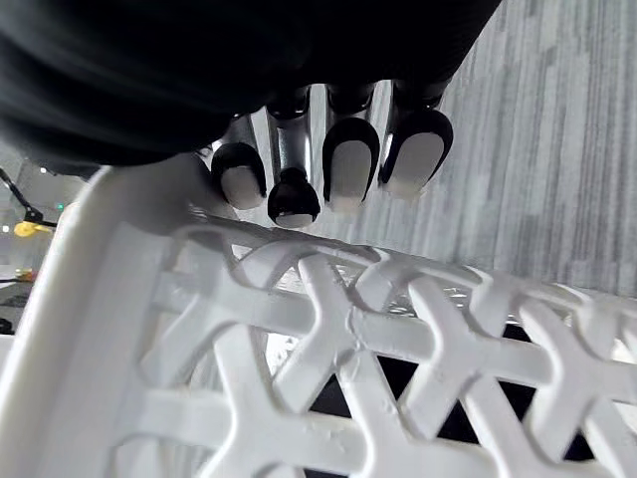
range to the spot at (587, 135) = 21.4 inches
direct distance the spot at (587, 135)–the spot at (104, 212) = 30.0 inches
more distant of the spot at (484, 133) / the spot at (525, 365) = the spot at (484, 133)
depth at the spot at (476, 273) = 3.1 inches
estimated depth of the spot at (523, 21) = 27.5 inches
